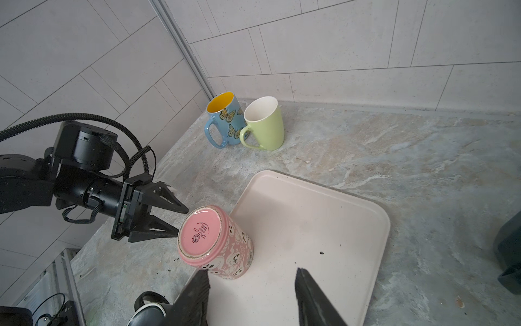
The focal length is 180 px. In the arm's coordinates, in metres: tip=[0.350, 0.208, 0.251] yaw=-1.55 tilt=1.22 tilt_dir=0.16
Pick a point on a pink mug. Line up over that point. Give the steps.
Pink mug: pixel (214, 245)
Where the gripper would land: (310, 323)
Error right in the picture ≈ -0.096 m
Error up in the picture ≈ 0.075 m
Picture right, in the arm's axes = (cos(yaw), sin(yaw)) = (cos(-1.55), sin(-1.55)) = (0.021, -1.000)
Picture up, in the arm's axes = (-sin(yaw), cos(yaw)) = (1.000, 0.021)
Move = error right · picture right + error up · picture up = -0.096 · (0.021, -1.000) + 0.075 · (1.000, 0.021) = (0.073, 0.098) m
Target = tip + move = (0.350, 0.208) + (0.073, 0.098) = (0.423, 0.306) m
Length of the move = √(0.073² + 0.098²) = 0.122 m
Lined up before the move (within 0.02 m)? 0.122 ≥ 0.02, so no
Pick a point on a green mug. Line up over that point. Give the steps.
Green mug: pixel (261, 126)
Where the gripper would land: (310, 323)
Error right in the picture ≈ -0.022 m
Error up in the picture ≈ 0.321 m
Picture right, in the arm's axes = (cos(yaw), sin(yaw)) = (cos(-1.55), sin(-1.55)) = (0.021, -1.000)
Picture up, in the arm's axes = (-sin(yaw), cos(yaw)) = (1.000, 0.021)
Move = error right · picture right + error up · picture up = -0.022 · (0.021, -1.000) + 0.321 · (1.000, 0.021) = (0.321, 0.029) m
Target = tip + move = (0.350, 0.208) + (0.321, 0.029) = (0.671, 0.237) m
Length of the move = √(0.321² + 0.029²) = 0.322 m
Lined up before the move (within 0.02 m)? 0.322 ≥ 0.02, so no
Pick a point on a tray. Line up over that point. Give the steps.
Tray: pixel (299, 219)
Where the gripper would land: (310, 323)
Error right in the picture ≈ 0.012 m, ignoring height (the point only appears left of the landing spot because of the viewpoint)
Error up in the picture ≈ 0.146 m
Picture right, in the arm's axes = (cos(yaw), sin(yaw)) = (cos(-1.55), sin(-1.55)) = (0.021, -1.000)
Picture up, in the arm's axes = (-sin(yaw), cos(yaw)) = (1.000, 0.021)
Move = error right · picture right + error up · picture up = 0.012 · (0.021, -1.000) + 0.146 · (1.000, 0.021) = (0.146, -0.009) m
Target = tip + move = (0.350, 0.208) + (0.146, -0.009) = (0.496, 0.199) m
Length of the move = √(0.146² + (-0.009)²) = 0.146 m
Lined up before the move (within 0.02 m)? 0.146 ≥ 0.02, so no
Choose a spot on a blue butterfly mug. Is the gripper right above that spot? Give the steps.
Blue butterfly mug: pixel (230, 124)
Where the gripper would land: (310, 323)
Error right in the picture ≈ -0.111 m
Error up in the picture ≈ 0.399 m
Picture right, in the arm's axes = (cos(yaw), sin(yaw)) = (cos(-1.55), sin(-1.55)) = (0.021, -1.000)
Picture up, in the arm's axes = (-sin(yaw), cos(yaw)) = (1.000, 0.021)
Move = error right · picture right + error up · picture up = -0.111 · (0.021, -1.000) + 0.399 · (1.000, 0.021) = (0.397, 0.119) m
Target = tip + move = (0.350, 0.208) + (0.397, 0.119) = (0.747, 0.327) m
Length of the move = √(0.397² + 0.119²) = 0.414 m
Lined up (within 0.02 m)? 0.414 ≥ 0.02, so no
